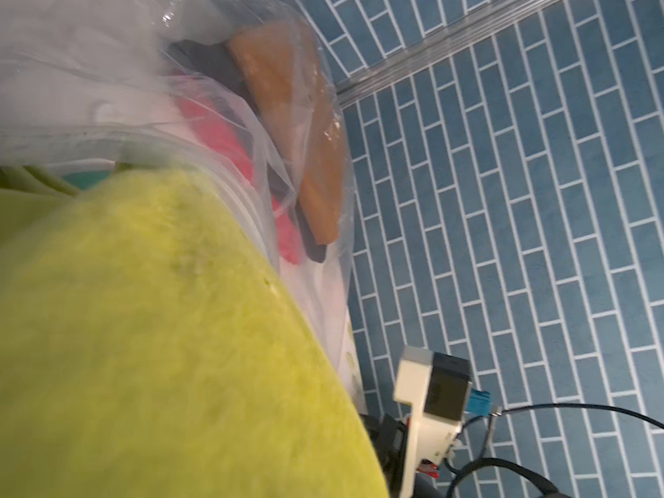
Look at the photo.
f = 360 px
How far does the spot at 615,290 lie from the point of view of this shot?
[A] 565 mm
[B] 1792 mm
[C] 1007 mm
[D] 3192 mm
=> A
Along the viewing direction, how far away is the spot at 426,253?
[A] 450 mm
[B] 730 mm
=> B
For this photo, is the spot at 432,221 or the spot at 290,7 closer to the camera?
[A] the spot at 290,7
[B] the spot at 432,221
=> A
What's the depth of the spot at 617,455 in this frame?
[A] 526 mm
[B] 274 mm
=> A
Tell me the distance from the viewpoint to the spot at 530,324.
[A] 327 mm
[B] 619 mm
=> B
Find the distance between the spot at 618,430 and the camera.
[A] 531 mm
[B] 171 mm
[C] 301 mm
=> A
